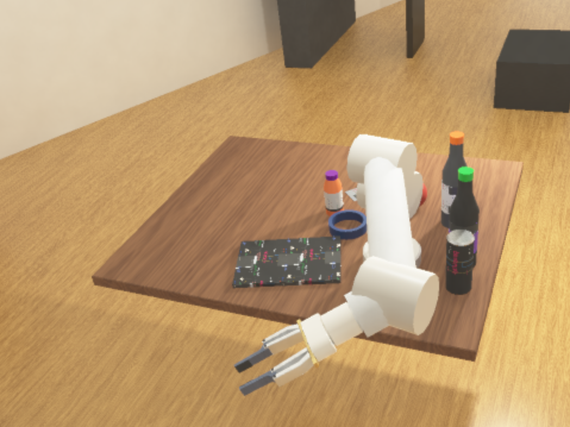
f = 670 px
distance camera to the point at (452, 250) ... 1.3 m
sensor-to-bottle at (332, 193) distance ... 1.6 m
farther target (the point at (156, 314), the can at (459, 262)) ... the point at (156, 314)
the point at (196, 358) camera range ... 2.1 m
